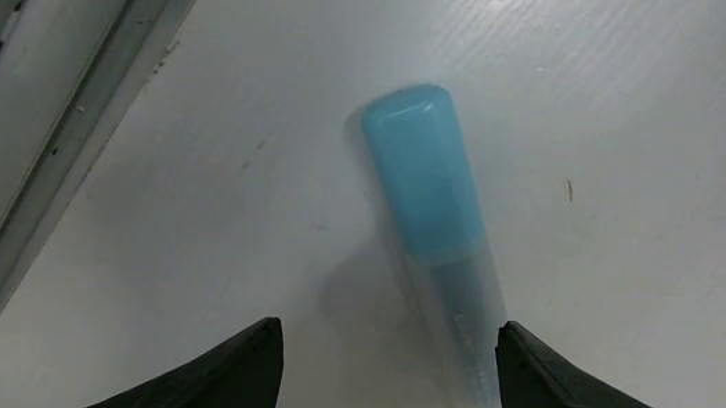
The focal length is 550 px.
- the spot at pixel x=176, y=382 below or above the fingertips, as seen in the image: below
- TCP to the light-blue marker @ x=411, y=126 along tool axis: 3 cm
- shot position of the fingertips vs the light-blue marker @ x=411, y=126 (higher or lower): lower
